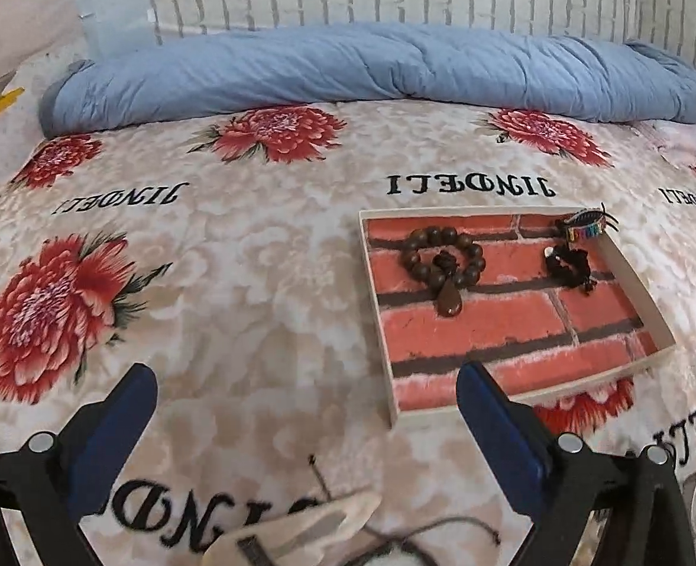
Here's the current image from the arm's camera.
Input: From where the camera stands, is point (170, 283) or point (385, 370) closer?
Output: point (385, 370)
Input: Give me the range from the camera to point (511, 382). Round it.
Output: 29cm
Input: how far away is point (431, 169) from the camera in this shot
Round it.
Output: 54cm
